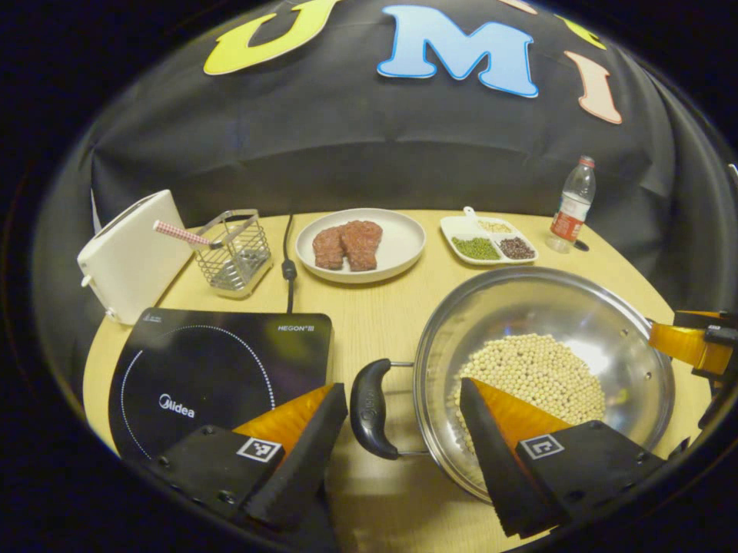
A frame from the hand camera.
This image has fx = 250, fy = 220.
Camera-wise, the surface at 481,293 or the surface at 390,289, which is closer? The surface at 481,293
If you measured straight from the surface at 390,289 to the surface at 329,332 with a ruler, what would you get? Around 147 millimeters
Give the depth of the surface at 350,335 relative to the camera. Around 285 millimeters
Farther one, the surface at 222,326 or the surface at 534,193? The surface at 534,193
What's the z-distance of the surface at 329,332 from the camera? Around 221 millimeters
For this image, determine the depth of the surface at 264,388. Around 169 millimeters
